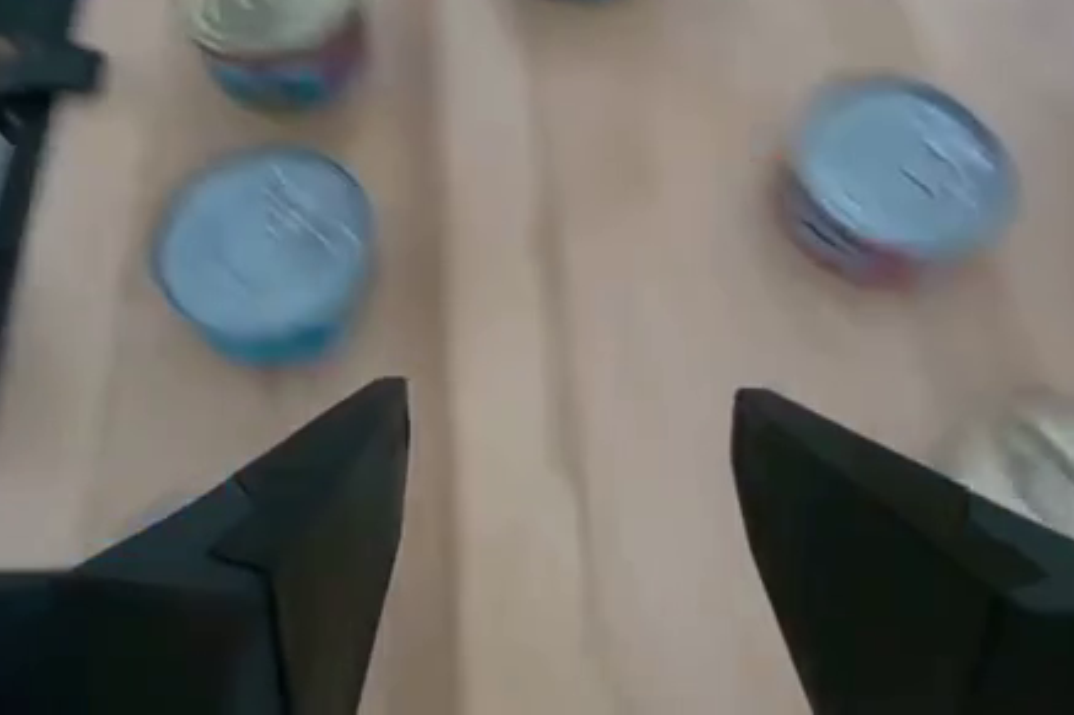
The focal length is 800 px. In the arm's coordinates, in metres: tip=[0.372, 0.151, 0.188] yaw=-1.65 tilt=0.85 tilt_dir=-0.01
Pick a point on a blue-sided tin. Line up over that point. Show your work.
Blue-sided tin: at (264, 246)
Going straight down, the gripper lands at: (577, 585)
Offset right in the image ≈ -0.117 m
Offset up in the image ≈ 0.118 m
Image right, in the arm's axes = (cos(yaw), sin(yaw)) = (cos(-1.65), sin(-1.65)) = (-0.079, -0.997)
Image up, in the arm's axes = (-sin(yaw), cos(yaw)) = (0.997, -0.079)
Move = offset right * image right + offset up * image up = -0.117 * (-0.079, -0.997) + 0.118 * (0.997, -0.079) = (0.127, 0.107) m
Target = tip + move = (0.372, 0.151) + (0.127, 0.107) = (0.499, 0.258) m
Distance to move = sqrt(0.127^2 + 0.107^2) = 0.166 m
Lined up already (within 0.02 m)? 0.166 >= 0.02, so no
